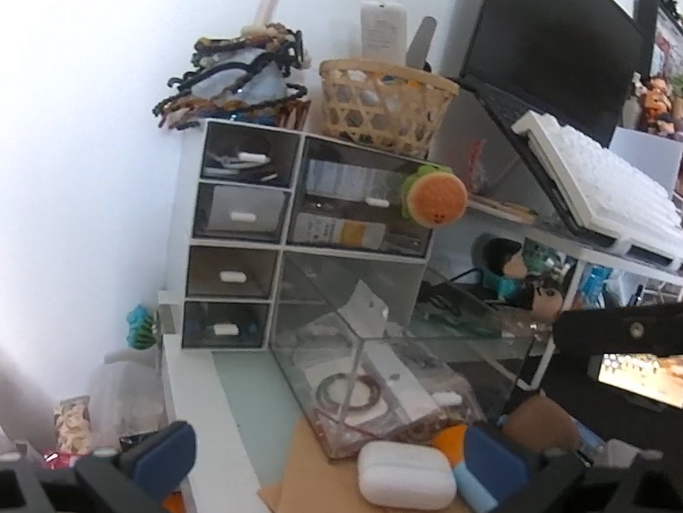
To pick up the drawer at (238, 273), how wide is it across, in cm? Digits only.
3.9

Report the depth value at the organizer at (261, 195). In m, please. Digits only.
0.320

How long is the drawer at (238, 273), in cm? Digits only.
6.9

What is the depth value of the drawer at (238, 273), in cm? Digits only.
33.6

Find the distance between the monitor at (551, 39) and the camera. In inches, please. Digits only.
17.3

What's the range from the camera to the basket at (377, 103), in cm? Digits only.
30.4

